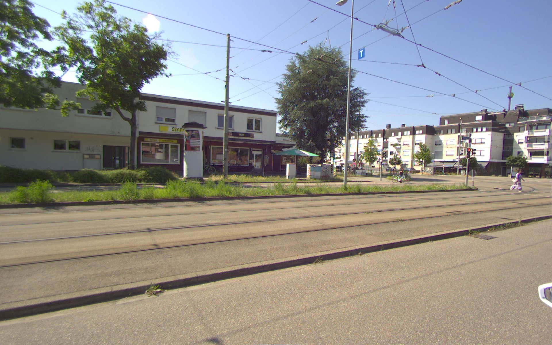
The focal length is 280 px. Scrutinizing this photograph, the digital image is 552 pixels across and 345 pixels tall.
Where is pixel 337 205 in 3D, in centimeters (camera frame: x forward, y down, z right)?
(1034, 107, 219)

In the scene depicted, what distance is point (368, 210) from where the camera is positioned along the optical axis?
9217mm

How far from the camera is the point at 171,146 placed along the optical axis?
28789 mm

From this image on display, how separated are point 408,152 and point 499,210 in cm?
7593

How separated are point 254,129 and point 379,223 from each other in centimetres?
2453

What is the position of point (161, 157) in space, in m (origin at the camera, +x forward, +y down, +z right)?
(28.01, -1.64, -11.54)

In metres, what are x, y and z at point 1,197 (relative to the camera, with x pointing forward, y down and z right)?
(8.02, 0.61, -7.83)

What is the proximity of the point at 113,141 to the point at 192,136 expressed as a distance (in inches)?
409

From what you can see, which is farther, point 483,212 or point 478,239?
point 483,212

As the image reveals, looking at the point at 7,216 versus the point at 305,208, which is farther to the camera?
the point at 305,208

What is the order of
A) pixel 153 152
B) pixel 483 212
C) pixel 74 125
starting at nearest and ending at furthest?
1. pixel 483 212
2. pixel 74 125
3. pixel 153 152

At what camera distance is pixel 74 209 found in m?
8.00

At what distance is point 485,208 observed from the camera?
34.9 feet

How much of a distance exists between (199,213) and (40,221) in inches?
140

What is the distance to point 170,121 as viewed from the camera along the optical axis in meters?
26.3

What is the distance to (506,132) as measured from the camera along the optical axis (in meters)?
68.7

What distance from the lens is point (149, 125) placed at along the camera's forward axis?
25.5 metres

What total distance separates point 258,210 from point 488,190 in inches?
691

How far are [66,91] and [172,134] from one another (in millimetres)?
8368

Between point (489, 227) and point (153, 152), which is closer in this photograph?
point (489, 227)

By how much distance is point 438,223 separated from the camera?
7587mm

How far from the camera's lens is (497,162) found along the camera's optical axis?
6988 centimetres

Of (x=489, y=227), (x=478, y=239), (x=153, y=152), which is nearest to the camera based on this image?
(x=478, y=239)
